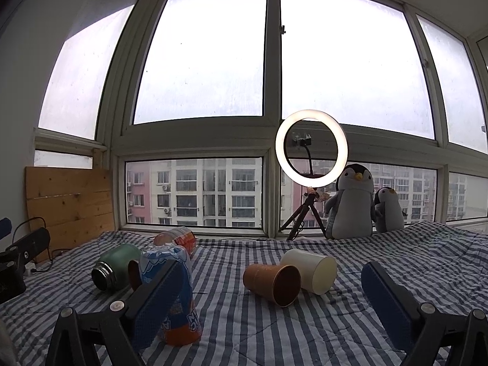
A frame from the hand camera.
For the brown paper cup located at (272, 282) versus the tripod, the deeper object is the tripod.
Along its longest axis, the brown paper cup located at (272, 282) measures 4.0 inches.
